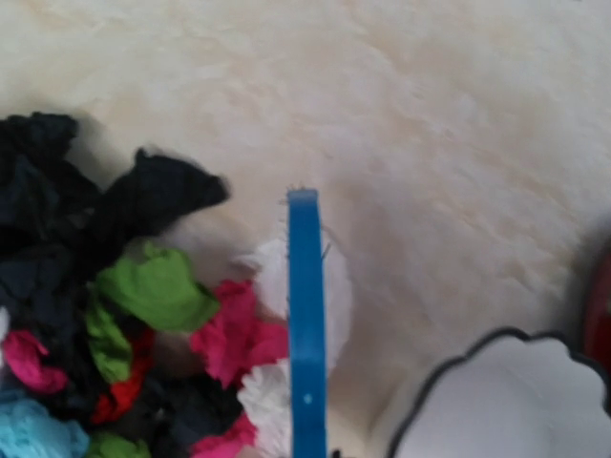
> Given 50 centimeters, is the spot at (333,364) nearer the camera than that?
Yes.
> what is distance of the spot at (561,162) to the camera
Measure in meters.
Approx. 0.284 meters.
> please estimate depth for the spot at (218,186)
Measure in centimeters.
Approx. 21.4 centimeters.
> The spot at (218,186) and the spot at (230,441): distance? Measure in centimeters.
Approx. 10.9 centimeters.
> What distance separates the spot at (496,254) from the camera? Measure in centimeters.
Approx. 25.6 centimeters.
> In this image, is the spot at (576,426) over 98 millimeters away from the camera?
Yes.
